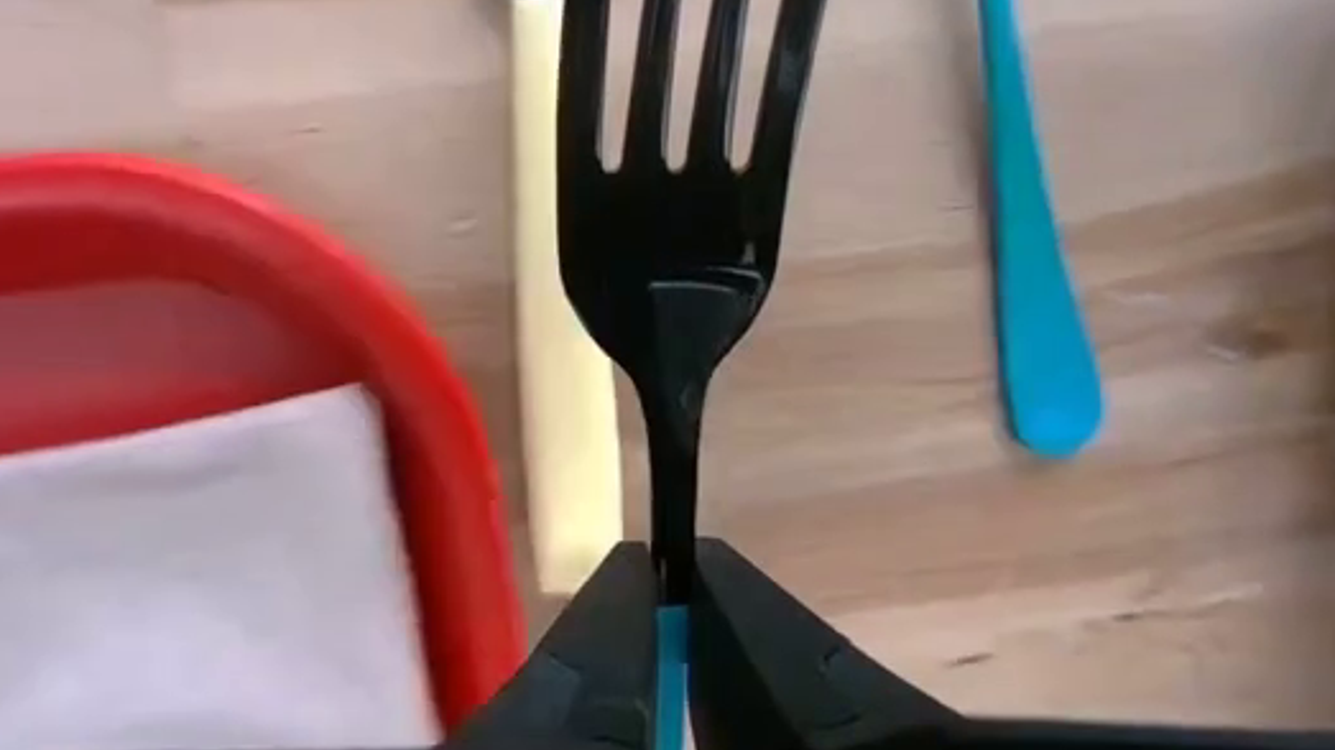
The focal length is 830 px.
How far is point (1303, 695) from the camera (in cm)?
21.4
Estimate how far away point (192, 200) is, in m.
0.13
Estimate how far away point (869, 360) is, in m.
0.17
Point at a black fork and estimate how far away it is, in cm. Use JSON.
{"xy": [667, 233], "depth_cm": 9.3}
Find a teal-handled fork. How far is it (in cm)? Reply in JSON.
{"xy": [1047, 355], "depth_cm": 17.7}
